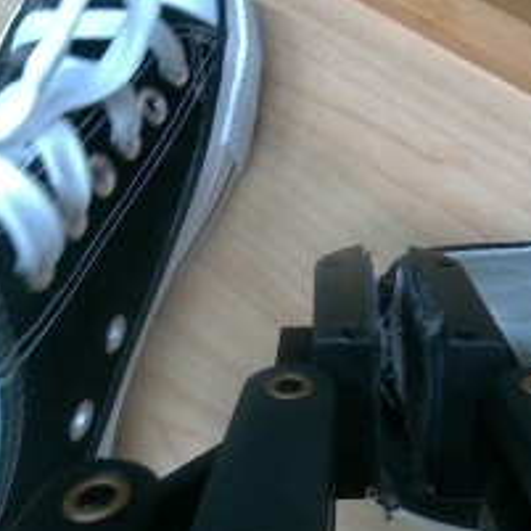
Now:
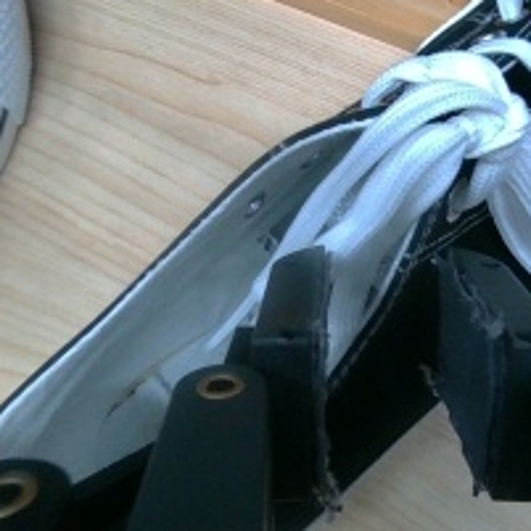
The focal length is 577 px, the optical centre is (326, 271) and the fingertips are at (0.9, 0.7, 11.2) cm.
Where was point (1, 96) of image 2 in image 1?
[237, 151]
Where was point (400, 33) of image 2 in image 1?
out of view
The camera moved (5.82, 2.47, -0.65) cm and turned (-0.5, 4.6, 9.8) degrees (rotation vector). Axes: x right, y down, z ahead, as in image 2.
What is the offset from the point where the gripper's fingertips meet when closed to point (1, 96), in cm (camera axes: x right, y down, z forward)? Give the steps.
Match in image 1: (237, 151)
Lens distortion: small
Corrected for the turn = (237, 151) rotated by (0.5, -4.6, -9.8) degrees = (169, 165)
Shift in x = 169 - 1 = 168 px
Pixels from centre = 169 - 326 = -157 px
Depth = (focal length * move right - pixels from centre * move ahead) / shift = (577 * 5.82 - (-157) * (-0.65)) / 168 = (3358.14 - 102.05) / 168 = 3256.09 / 168 = 19.4 cm
Right of the camera ≈ -11.1 cm
Down from the camera ≈ -6.0 cm
Offset = (right, down, depth) - fingertips = (-11.1, -6.0, 19.4) - (0.9, 0.7, 11.2) = (-12.0, -6.7, 8.2) cm
Between the fingers? no
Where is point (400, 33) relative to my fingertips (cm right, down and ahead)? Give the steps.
Match in image 1: out of view, so can't triangulate
Estimated depth ≈ 22.2 cm
Right of the camera = (x - centre x) * depth / focal length = (400 - 326) * 22.2 / 577 = 2.8 cm
Down from the camera = (y - centre y) * depth / focal length = (33 - 271) * 22.2 / 577 = -9.2 cm
Offset = (right, down, depth) - fingertips = (2.8, -9.2, 22.2) - (0.9, 0.7, 11.2) = (1.9, -9.9, 11.0) cm
Between the fingers? no
